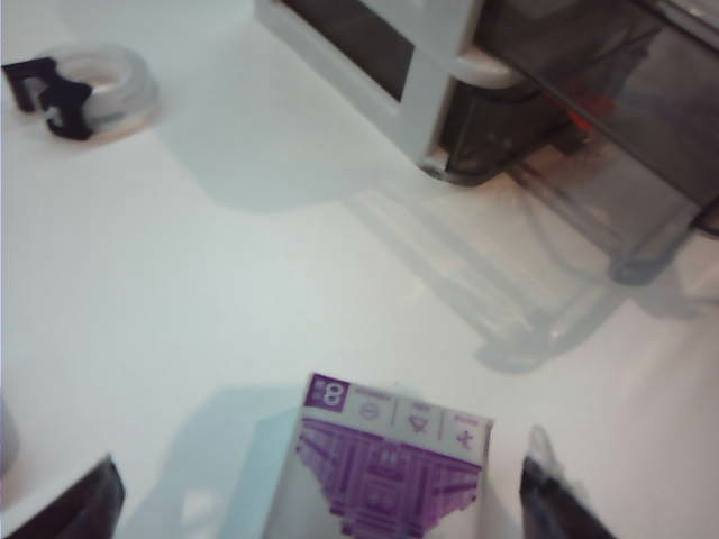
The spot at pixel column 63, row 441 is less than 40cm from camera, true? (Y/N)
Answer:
Y
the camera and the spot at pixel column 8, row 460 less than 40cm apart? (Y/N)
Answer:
Y
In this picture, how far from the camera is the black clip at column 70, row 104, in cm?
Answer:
21.2
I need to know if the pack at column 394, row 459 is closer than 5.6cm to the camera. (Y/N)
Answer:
N
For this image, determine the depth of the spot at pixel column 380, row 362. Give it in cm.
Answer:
17.9
